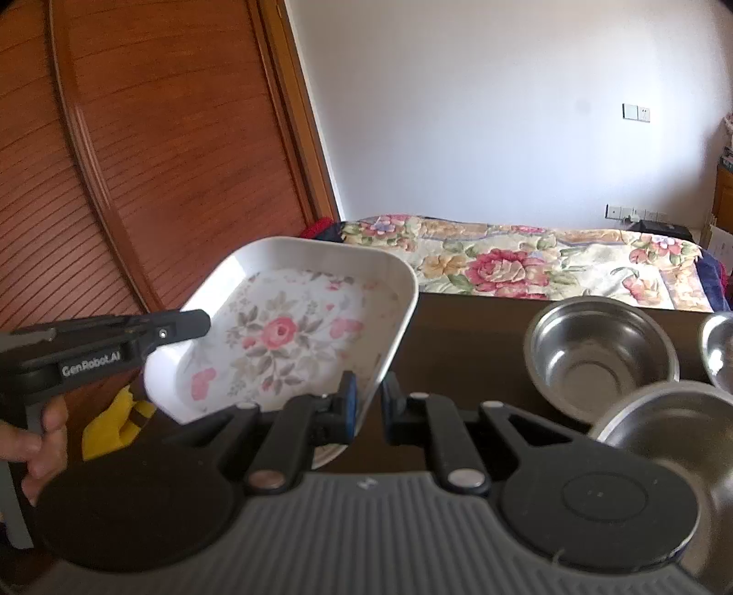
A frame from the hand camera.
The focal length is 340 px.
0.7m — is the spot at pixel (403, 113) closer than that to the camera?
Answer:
No.
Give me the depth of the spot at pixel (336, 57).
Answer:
1.62m.
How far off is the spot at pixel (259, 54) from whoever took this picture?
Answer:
0.85m.
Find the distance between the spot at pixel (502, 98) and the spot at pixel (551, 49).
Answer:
0.40m.
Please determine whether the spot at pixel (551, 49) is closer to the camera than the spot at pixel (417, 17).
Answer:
Yes.
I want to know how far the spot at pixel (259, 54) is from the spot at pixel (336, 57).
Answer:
1.01m.
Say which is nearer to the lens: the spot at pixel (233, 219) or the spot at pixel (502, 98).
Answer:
The spot at pixel (233, 219).
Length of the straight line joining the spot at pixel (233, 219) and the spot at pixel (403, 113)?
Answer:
1.28m.
